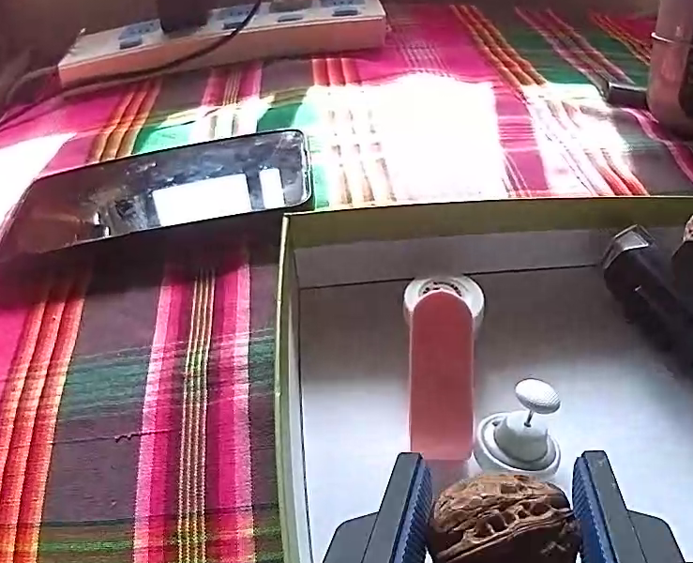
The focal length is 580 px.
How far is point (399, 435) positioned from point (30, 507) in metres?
0.130

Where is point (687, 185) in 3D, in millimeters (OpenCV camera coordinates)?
(182, -56, 271)

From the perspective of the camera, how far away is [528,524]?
0.093m

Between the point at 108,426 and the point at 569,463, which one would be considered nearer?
the point at 569,463

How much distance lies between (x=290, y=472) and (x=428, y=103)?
0.258 m

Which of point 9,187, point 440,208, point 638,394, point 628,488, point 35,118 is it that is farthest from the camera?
point 35,118

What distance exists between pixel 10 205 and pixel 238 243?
160 mm

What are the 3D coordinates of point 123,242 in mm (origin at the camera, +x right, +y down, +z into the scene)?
(-100, -18, 243)

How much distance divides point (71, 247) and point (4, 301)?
4.3 cm

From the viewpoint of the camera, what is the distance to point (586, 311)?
0.204m

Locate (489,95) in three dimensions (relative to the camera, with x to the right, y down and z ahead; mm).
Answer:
(87, -120, 347)

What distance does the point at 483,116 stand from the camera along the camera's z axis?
0.324m

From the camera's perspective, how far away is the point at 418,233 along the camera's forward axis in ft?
0.686

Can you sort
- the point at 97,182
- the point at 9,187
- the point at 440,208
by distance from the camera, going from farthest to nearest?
the point at 9,187
the point at 97,182
the point at 440,208

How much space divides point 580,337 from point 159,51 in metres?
0.358

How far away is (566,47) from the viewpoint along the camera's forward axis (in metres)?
0.426

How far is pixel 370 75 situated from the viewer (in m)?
0.373

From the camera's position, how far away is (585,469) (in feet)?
0.327

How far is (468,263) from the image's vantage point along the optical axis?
0.218 meters

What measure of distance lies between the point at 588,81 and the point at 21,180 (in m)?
0.387

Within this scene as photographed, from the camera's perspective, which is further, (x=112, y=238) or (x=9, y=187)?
(x=9, y=187)

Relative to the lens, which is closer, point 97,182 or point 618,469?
point 618,469

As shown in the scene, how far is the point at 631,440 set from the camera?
0.163 meters
